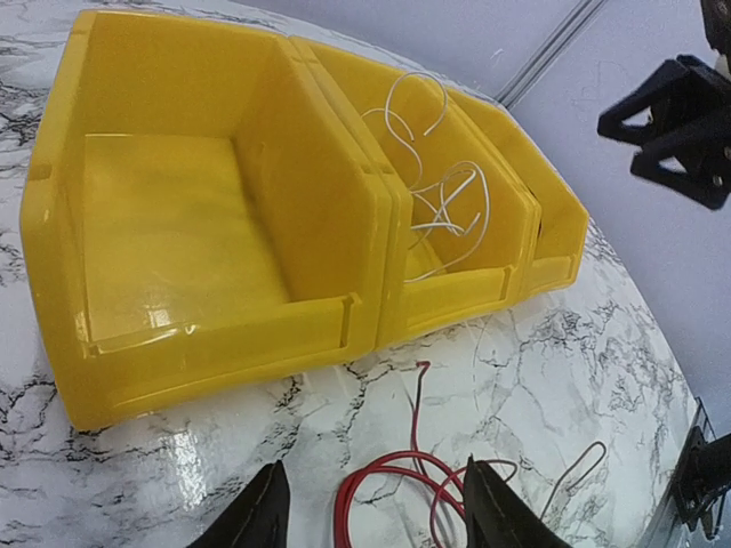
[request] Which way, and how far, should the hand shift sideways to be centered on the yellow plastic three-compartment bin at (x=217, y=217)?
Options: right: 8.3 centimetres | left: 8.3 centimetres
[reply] left: 8.3 centimetres
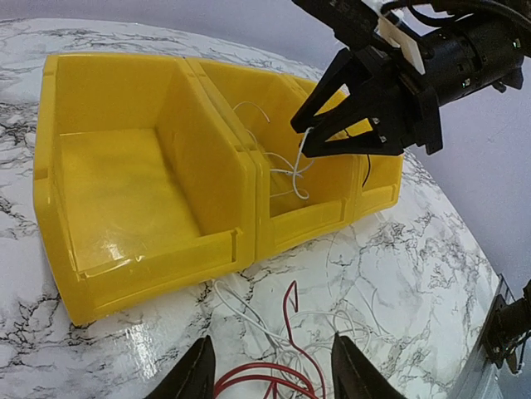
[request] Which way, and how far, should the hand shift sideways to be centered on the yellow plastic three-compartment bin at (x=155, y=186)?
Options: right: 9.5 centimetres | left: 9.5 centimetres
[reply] left: 9.5 centimetres
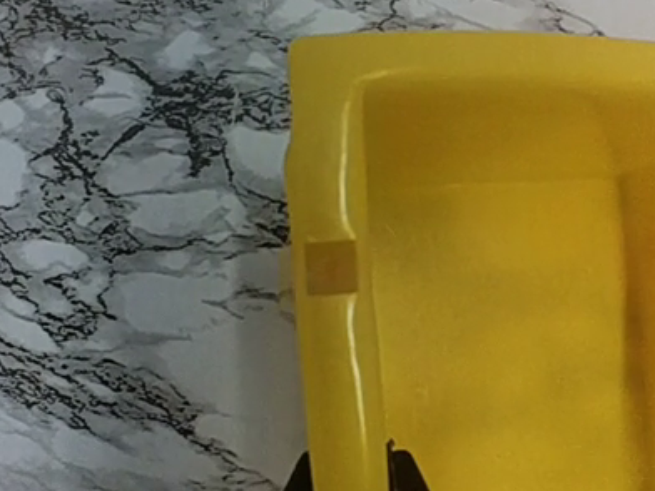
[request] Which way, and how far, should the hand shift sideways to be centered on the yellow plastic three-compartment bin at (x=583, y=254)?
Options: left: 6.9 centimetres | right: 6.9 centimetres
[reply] right: 6.9 centimetres
